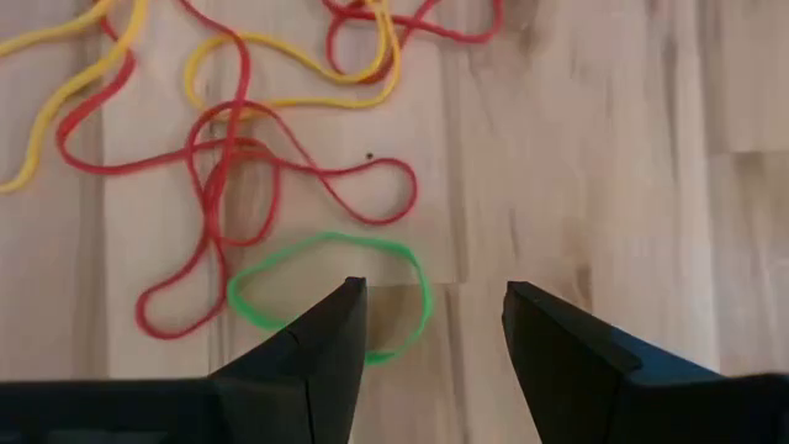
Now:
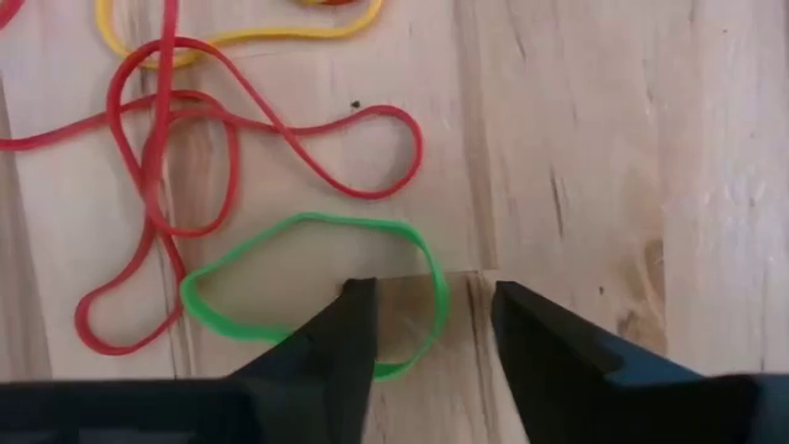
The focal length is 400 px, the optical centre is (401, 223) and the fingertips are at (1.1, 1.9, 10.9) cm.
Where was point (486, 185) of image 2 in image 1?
[462, 221]
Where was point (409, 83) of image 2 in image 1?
[409, 144]
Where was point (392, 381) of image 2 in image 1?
[383, 367]
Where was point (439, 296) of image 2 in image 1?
[424, 302]
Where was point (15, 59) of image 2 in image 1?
[118, 110]
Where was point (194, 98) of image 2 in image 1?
[249, 143]
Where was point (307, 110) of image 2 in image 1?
[334, 157]
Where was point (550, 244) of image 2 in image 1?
[508, 267]
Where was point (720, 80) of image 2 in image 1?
[628, 156]
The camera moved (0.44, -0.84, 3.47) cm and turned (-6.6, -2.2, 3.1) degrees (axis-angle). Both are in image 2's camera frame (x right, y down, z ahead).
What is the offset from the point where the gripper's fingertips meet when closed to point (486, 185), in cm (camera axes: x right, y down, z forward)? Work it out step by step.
Same point in image 1: (462, 221)
Lens distortion: small
Corrected for the turn = (462, 221) rotated by (6.6, 2.2, -3.1) degrees = (477, 171)
Disparity in y = 171 − 185 = -14 px
Pixels from centre = 171 − 223 = -52 px
Depth = (focal length × move down − pixels from centre × move ahead) ÷ disparity = (400 × (-0.84) − (-52) × 3.47) ÷ (-14) = (-336 − (-180.44)) ÷ (-14) = -155.56 ÷ (-14) = 11.1 cm
Right of the camera = (x − centre x) × depth ÷ focal length = (486 − 401) × 11.1 ÷ 400 = 2.4 cm
Down from the camera = (y − centre y) × depth ÷ focal length = (185 − 223) × 11.1 ÷ 400 = -1.1 cm
From the fingertips = (right, down, depth) − fingertips = (2.4, -1.1, 11.1) − (1.1, 1.9, 10.9) = (1.3, -3.0, 0.2) cm
Is that point where the fingertips would close? no
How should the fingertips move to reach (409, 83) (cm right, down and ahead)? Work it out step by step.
Same point in image 1: (409, 144)
Lens distortion: small
Corrected for the turn = (409, 144) rotated by (6.6, 2.2, -3.1) degrees = (419, 94)
Disparity in y = 94 − 83 = 11 px
Pixels from centre = 94 − 223 = -129 px
Depth = (focal length × move down − pixels from centre × move ahead) ÷ disparity = (400 × (-0.84) − (-129) × 3.47) ÷ 11 = (-336 − (-447.63)) ÷ 11 = 111.63 ÷ 11 = 10.1 cm
Right of the camera = (x − centre x) × depth ÷ focal length = (409 − 401) × 10.1 ÷ 400 = 0.2 cm
Down from the camera = (y − centre y) × depth ÷ focal length = (83 − 223) × 10.1 ÷ 400 = -3.5 cm
From the fingertips = (right, down, depth) − fingertips = (0.2, -3.5, 10.1) − (1.1, 1.9, 10.9) = (-0.9, -5.4, -0.8) cm
Is that point where the fingertips would close? no
